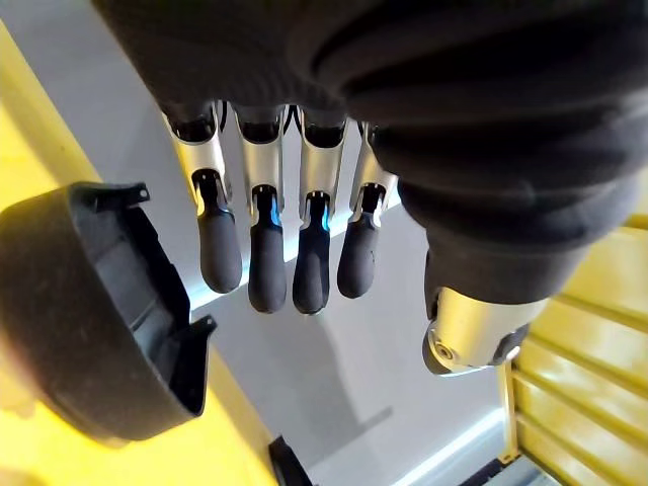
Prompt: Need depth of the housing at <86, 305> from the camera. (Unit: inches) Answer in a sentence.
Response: Looking through the camera, the housing at <86, 305> is about 3.8 inches away.

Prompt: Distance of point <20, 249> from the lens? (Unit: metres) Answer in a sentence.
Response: From the viewpoint of this photo, point <20, 249> is 0.090 metres away.

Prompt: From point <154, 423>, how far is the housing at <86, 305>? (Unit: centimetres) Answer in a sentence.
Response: A string stretched from point <154, 423> to the housing at <86, 305> would measure 8.4 centimetres.

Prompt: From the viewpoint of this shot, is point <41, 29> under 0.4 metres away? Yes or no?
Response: No.

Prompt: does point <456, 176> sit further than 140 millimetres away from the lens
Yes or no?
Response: No.

